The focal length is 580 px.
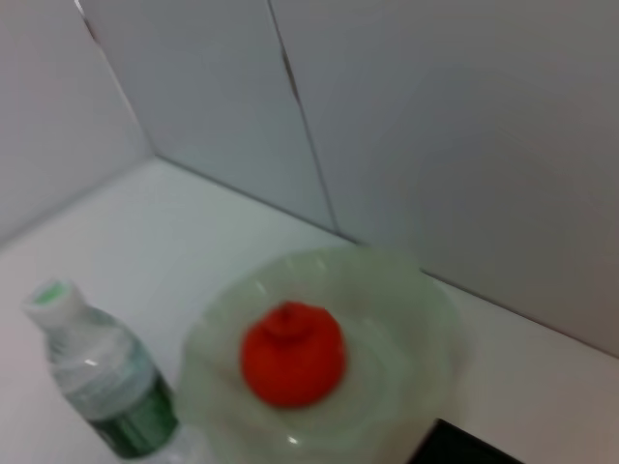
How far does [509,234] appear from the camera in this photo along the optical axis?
0.43m

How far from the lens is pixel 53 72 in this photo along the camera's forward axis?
2.462 ft

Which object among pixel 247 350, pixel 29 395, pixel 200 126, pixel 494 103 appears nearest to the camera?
pixel 494 103

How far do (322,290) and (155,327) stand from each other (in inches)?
7.11

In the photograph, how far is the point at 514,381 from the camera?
434 millimetres

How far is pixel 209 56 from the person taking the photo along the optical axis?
59.3 cm

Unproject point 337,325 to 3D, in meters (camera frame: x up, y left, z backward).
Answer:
(-0.073, -0.017, -0.465)

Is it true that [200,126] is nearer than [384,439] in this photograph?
No

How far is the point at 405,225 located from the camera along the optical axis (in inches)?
20.59

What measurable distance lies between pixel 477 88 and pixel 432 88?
36mm

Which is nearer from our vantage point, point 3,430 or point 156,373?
point 156,373

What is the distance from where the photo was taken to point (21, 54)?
0.72 metres

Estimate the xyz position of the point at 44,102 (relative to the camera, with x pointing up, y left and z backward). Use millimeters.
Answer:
(167, 347, -755)

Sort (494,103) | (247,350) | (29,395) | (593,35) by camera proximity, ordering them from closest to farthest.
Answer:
(593,35)
(494,103)
(247,350)
(29,395)

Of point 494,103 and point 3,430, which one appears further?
point 3,430

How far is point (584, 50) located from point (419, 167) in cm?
16.7

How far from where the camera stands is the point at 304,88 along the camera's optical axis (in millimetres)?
511

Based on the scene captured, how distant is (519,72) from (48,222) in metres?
0.66

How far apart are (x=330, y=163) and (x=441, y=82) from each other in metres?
0.17

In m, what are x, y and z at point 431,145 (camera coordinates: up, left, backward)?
(0.066, -0.087, -0.440)

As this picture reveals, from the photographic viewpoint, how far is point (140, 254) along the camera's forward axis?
685 mm

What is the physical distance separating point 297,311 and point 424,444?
6.49 inches

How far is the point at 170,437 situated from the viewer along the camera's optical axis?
0.43m
